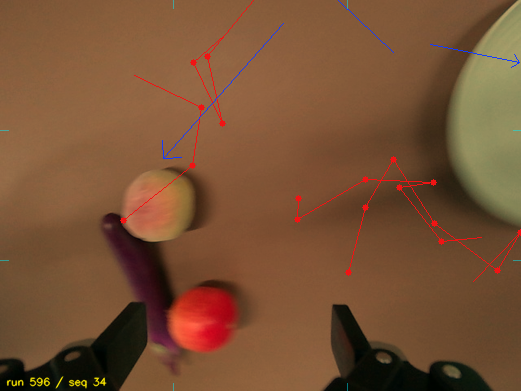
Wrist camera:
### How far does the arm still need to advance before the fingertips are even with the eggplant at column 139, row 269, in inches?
8.5 inches

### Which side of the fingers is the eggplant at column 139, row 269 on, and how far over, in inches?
Left 5.5 inches

